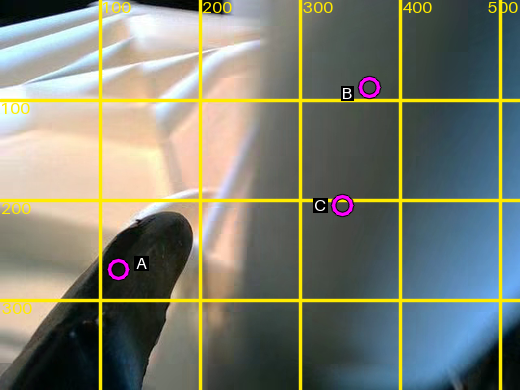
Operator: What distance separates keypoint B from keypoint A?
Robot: about 5.8 centimeters
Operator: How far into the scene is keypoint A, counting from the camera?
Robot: about 6.4 centimeters
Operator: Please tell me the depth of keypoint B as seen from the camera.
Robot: about 5.7 centimeters
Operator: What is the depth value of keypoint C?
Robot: about 6.5 centimeters
